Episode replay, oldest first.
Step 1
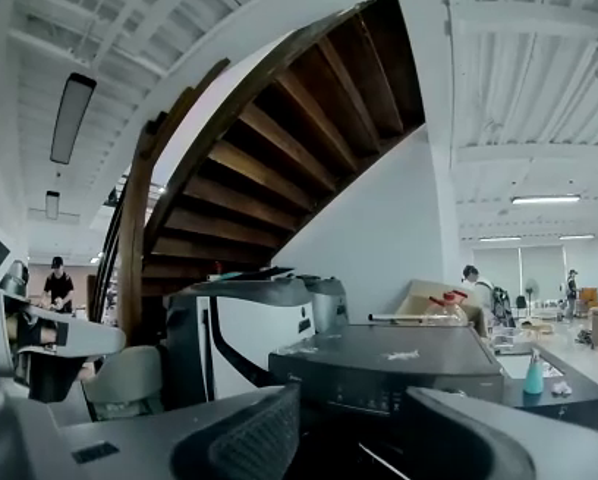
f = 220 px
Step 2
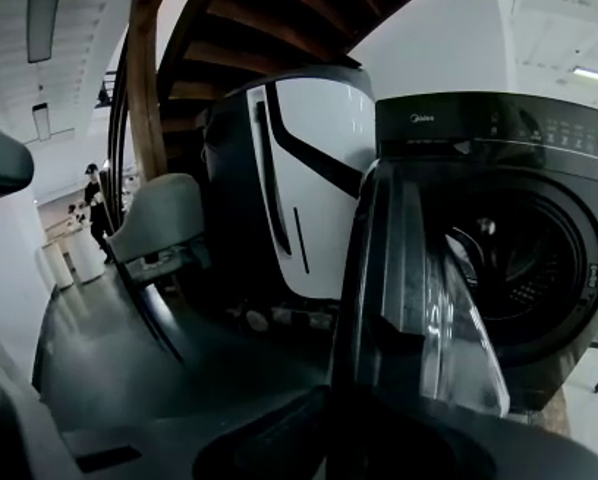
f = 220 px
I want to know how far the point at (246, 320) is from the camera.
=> Approximately 1.06 m
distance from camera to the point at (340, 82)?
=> Approximately 0.63 m
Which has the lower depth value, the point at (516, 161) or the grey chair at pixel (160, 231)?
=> The point at (516, 161)
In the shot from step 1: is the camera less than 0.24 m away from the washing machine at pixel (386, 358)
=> Nope
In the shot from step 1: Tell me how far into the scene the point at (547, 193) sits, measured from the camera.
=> Approximately 2.34 m
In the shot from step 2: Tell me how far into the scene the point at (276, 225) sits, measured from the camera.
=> Approximately 0.80 m
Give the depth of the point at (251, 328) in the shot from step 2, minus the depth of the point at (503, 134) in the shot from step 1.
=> -0.63 m
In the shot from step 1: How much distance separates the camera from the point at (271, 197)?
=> Approximately 1.91 m
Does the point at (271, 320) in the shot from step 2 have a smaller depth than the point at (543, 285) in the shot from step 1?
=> Yep
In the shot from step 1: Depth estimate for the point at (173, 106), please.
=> Approximately 1.45 m
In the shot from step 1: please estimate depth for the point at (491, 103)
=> Approximately 1.40 m
